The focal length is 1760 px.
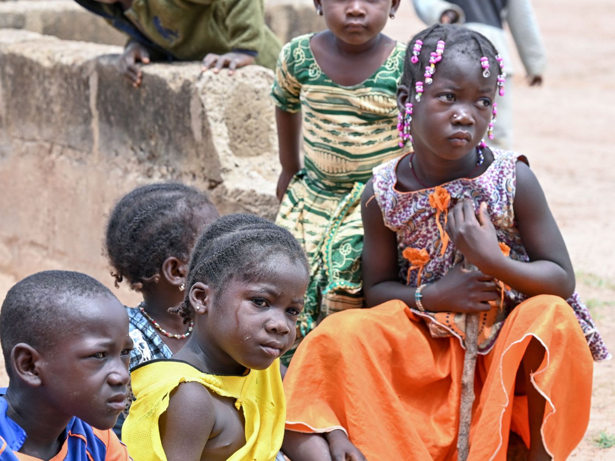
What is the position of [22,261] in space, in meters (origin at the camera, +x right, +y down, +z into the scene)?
(-1.63, 0.18, 10.09)

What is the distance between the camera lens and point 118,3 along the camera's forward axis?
27.0 feet

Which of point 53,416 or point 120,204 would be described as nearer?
point 53,416

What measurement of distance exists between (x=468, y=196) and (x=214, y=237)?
1132 millimetres

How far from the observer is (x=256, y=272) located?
432cm

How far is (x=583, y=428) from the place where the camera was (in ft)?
17.0

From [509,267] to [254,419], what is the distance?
1005 millimetres

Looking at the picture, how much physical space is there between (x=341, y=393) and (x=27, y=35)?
5097mm

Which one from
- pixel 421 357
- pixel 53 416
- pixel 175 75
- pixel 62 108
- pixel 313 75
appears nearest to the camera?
pixel 53 416

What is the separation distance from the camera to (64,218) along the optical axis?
9.40 metres

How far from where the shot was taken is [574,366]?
5010 millimetres

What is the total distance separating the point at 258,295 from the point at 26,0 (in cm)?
886

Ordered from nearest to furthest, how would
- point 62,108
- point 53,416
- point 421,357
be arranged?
point 53,416 < point 421,357 < point 62,108

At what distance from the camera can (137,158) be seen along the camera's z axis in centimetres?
822

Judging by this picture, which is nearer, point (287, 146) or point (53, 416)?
point (53, 416)

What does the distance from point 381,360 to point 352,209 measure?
3.56 ft

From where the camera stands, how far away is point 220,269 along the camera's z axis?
4.41 metres

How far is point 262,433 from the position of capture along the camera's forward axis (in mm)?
4586

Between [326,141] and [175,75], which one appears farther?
[175,75]

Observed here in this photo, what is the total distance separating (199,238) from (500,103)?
689 centimetres

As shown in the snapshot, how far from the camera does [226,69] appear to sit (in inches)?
300

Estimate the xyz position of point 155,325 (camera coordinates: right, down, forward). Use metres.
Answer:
(-0.46, 0.29, 5.29)

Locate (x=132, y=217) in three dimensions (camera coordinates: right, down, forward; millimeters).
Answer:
(-539, -40, 5428)
